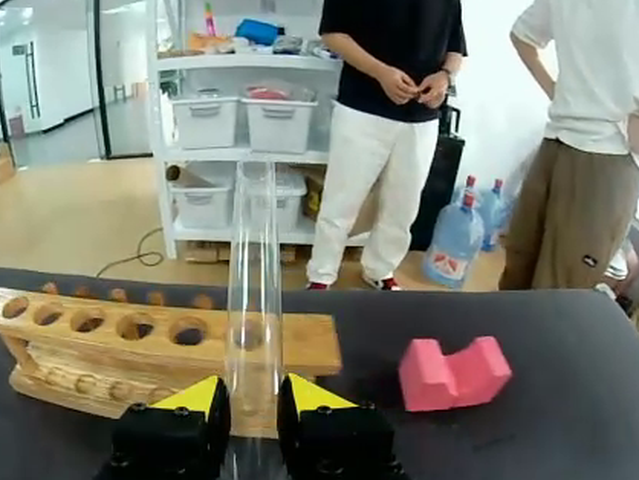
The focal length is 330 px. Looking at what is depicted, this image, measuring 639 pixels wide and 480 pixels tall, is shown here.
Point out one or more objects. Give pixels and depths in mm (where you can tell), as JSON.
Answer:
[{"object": "tube", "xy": [249, 303], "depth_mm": 106}, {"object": "pink block", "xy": [454, 372]}]

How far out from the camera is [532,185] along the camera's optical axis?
0.78m

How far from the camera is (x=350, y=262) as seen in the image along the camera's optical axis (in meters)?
1.73

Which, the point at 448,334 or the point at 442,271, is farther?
the point at 442,271

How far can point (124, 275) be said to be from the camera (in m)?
1.40

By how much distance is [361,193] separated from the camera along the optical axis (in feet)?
3.93

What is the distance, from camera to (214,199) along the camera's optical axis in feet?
4.69

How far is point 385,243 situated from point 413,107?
2.013 feet

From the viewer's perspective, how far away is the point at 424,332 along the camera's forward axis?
11.40 inches

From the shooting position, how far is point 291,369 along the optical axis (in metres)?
0.14

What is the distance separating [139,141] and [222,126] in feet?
7.39

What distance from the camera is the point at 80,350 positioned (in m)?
0.13

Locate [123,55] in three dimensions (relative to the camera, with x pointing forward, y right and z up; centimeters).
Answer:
(237.0, -181.8, 188.5)

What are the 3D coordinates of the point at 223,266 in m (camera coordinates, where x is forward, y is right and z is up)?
(1.577, -0.479, -0.134)

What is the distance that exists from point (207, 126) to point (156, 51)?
1.325ft

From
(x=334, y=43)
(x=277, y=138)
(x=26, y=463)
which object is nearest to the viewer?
(x=26, y=463)

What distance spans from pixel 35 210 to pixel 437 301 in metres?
2.80
